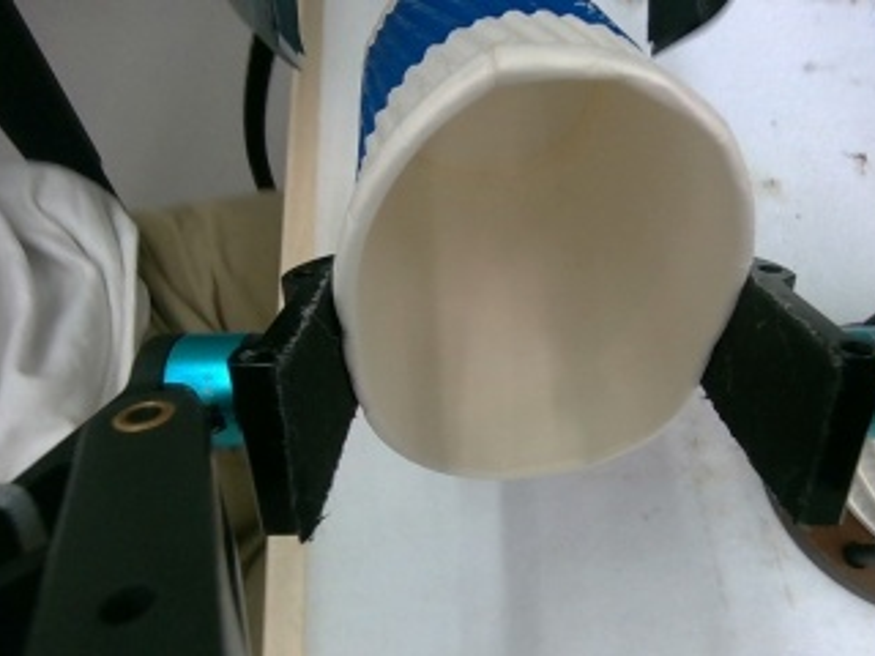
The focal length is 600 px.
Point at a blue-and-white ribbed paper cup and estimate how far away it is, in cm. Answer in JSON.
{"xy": [545, 247], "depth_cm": 12.8}
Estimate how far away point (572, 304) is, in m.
0.122
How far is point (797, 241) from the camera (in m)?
0.263
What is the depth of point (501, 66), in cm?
7.2
